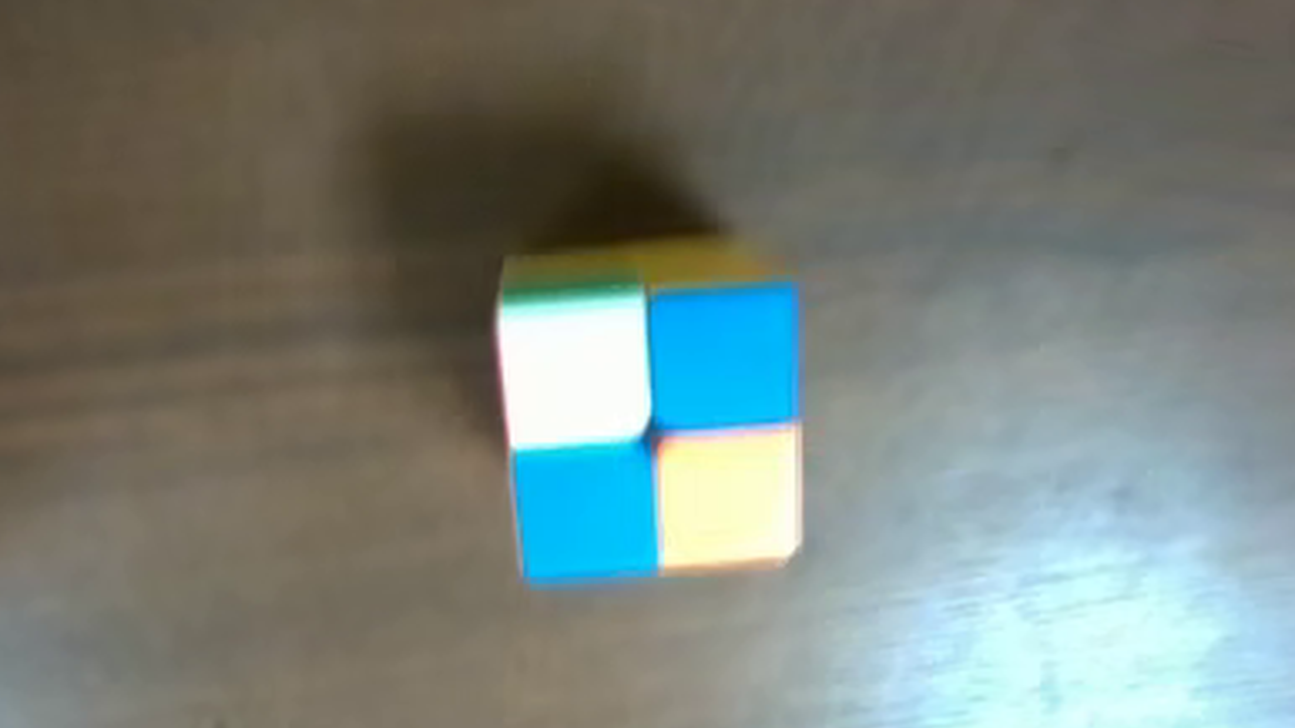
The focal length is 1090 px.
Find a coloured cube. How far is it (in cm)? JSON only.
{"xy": [645, 327], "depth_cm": 18.0}
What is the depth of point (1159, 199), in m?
0.23
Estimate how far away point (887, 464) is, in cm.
24.3
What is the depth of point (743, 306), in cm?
17.9
